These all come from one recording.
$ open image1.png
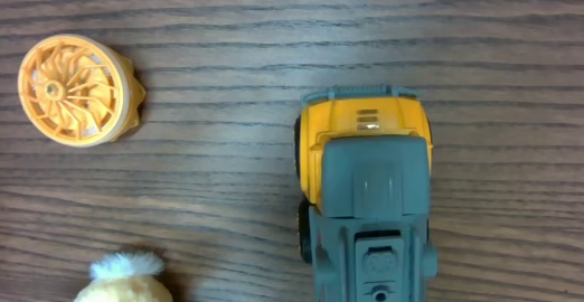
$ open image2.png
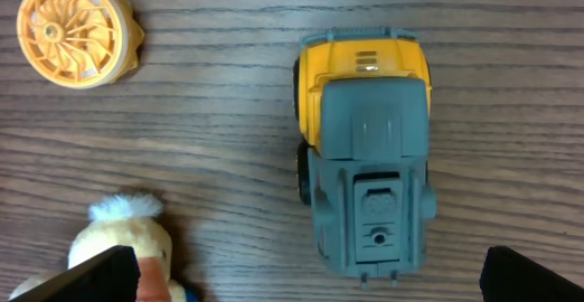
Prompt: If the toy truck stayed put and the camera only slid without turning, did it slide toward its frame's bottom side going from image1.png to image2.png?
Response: yes

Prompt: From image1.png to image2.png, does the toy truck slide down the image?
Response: no

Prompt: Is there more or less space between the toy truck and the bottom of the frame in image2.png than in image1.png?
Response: more

